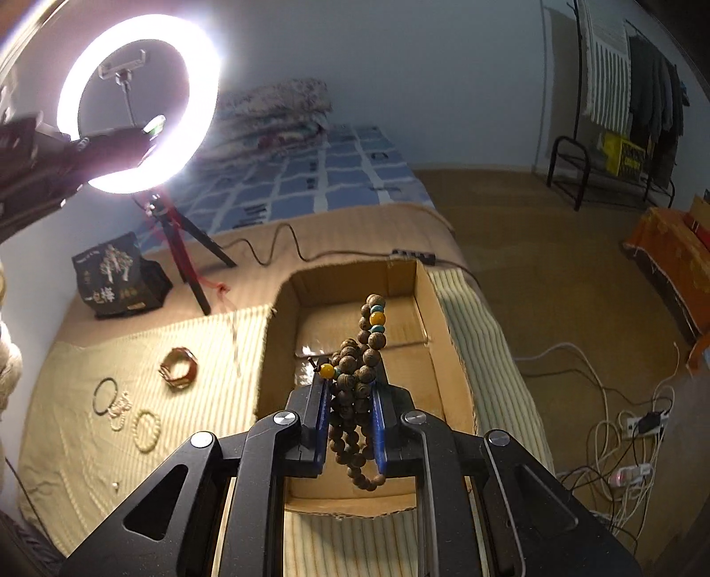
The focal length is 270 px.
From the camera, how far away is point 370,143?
1.011 metres

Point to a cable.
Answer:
(297, 245)

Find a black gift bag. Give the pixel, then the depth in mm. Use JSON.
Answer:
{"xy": [119, 275], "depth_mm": 374}

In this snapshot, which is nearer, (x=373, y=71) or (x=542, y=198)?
(x=373, y=71)

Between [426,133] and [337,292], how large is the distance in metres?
1.477

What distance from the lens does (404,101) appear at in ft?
4.040

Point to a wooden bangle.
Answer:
(179, 367)

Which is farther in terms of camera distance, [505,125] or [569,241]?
[505,125]

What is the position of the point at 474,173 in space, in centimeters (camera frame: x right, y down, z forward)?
(78.3, -75.9, 146.0)

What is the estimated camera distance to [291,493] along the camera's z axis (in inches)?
7.97

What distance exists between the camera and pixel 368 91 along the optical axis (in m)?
1.188

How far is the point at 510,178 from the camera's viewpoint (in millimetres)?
1401

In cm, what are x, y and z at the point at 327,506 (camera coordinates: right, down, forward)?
(-1.8, 17.6, 17.7)

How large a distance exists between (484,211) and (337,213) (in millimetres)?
903

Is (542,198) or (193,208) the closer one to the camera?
(193,208)

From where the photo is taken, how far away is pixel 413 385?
0.270 metres

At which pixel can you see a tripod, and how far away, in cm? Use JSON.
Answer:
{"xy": [182, 260], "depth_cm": 36.4}

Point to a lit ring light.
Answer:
(137, 102)

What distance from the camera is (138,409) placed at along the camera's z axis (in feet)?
0.896

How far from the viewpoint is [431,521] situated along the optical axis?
39 mm

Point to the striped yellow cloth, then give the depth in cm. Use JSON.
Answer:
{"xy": [213, 399], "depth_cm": 28.4}

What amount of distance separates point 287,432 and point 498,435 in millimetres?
61

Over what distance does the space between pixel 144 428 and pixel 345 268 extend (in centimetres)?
34.5
